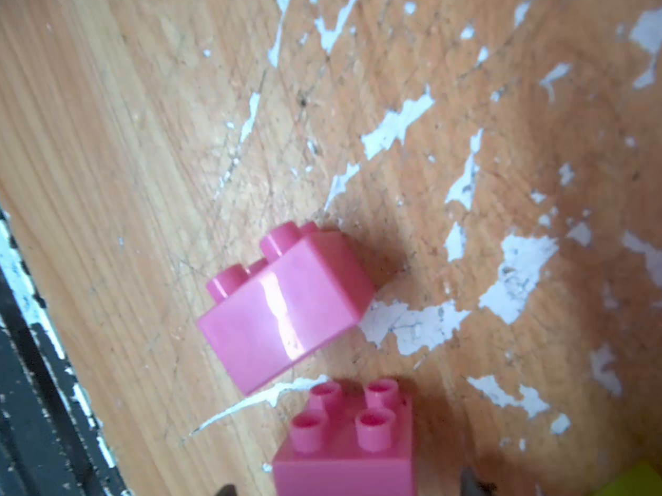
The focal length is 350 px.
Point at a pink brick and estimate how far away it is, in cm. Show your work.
Location: (342, 463)
Edge pixels: (273, 466), (412, 459)
Size in the image = sqrt((412 - 273)^2 + (466 - 459)^2) = 139 px
Real size ≈ 3.2 cm
Distance = focal length * real size / size in the image = 350 * 3.2 / 139 = 8.1 cm
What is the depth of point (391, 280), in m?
0.099
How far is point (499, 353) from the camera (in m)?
0.098
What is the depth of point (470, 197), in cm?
9.2
